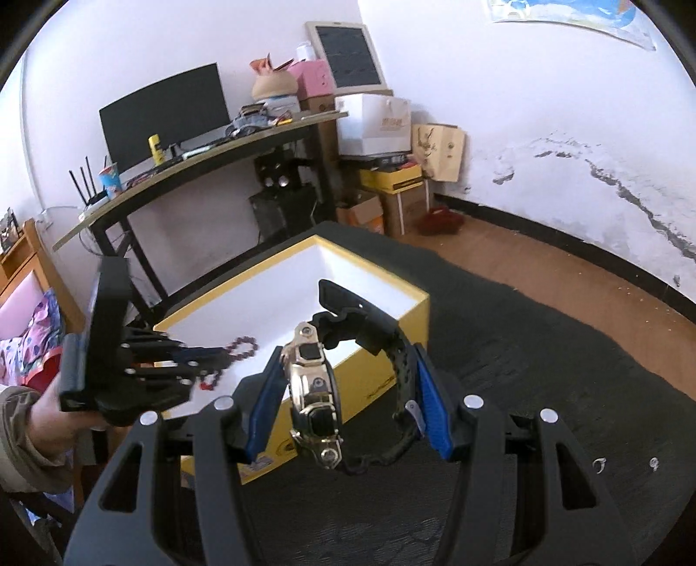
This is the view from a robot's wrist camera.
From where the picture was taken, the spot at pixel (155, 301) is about 121.9 cm away.
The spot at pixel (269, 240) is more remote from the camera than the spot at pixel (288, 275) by 98.5 cm.
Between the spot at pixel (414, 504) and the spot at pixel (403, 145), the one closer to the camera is the spot at pixel (414, 504).
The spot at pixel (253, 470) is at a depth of 22.0 cm.
